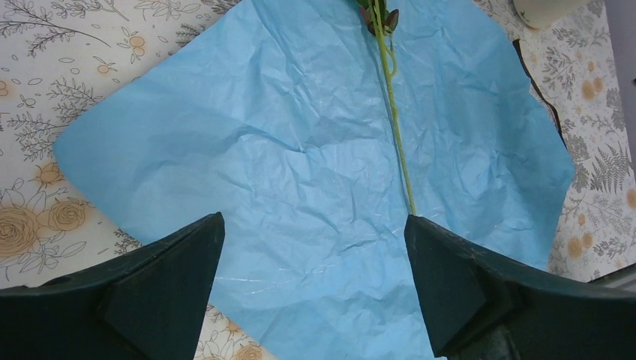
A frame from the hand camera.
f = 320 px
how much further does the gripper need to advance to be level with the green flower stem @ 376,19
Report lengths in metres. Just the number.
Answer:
0.33
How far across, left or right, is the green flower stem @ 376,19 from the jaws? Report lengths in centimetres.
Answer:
right by 7
